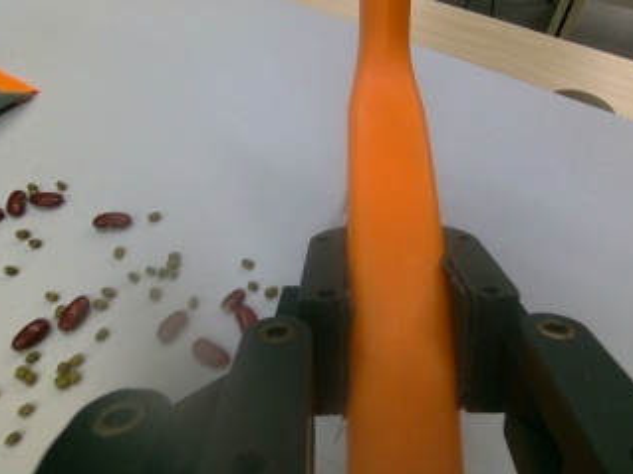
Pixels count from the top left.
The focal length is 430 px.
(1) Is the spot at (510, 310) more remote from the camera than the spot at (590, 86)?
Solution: no
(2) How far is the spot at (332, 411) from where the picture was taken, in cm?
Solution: 7.9 centimeters
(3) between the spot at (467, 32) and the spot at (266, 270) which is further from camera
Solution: the spot at (467, 32)
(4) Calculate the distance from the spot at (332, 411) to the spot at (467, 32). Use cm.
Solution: 34.2 centimeters
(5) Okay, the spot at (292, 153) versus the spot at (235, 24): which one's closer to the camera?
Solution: the spot at (292, 153)
